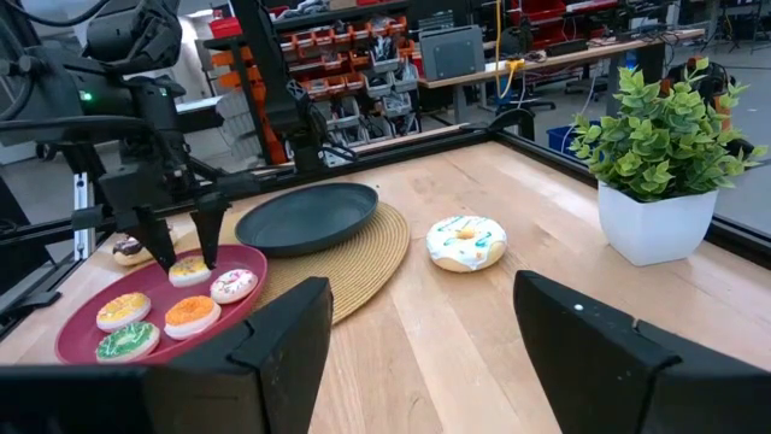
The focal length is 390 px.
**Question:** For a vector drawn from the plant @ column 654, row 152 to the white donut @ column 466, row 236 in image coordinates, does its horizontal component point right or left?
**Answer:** Left.

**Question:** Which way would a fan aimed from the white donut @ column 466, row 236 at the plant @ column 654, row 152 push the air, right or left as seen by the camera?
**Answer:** Right.

